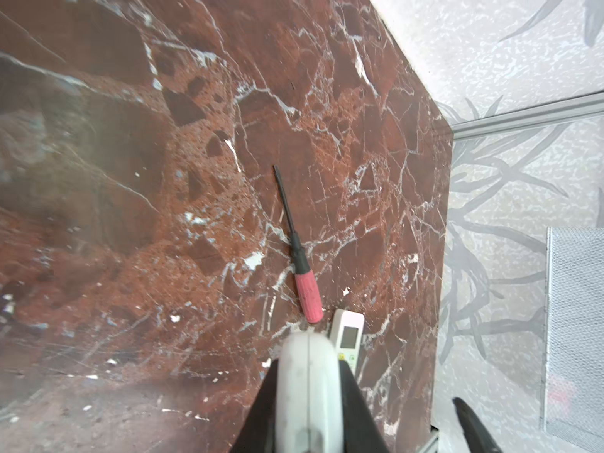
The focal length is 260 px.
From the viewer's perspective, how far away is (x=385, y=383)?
1.437 feet

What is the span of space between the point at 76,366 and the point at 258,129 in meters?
0.209

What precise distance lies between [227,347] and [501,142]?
759 millimetres

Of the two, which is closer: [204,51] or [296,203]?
[204,51]

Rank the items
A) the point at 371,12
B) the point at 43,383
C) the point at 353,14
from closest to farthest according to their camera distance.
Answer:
the point at 43,383 < the point at 353,14 < the point at 371,12

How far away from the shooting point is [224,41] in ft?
0.734

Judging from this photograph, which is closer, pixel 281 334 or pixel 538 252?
pixel 281 334

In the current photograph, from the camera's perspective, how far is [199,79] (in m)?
0.210

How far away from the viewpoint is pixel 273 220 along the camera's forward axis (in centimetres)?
26.4

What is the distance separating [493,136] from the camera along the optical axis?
64.8 centimetres

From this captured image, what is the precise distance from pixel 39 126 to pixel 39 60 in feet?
0.111

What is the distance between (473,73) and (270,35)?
484mm

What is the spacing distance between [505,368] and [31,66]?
825 millimetres

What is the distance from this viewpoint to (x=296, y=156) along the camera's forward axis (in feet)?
0.929

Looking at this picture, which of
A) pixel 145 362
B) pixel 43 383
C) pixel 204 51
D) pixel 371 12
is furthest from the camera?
pixel 371 12

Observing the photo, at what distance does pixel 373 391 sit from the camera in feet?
1.345

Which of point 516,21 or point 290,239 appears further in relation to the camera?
point 516,21

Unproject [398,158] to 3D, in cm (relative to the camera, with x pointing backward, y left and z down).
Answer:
(-45.1, -17.0, -11.2)

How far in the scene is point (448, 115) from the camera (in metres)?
0.665

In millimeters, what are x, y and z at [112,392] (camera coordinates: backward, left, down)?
(-175, 124, 102)

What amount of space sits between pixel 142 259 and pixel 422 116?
1.775 feet

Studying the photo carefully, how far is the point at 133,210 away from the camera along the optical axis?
18.1cm

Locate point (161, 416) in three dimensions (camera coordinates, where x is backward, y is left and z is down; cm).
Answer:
(-19.5, 10.3, 13.1)
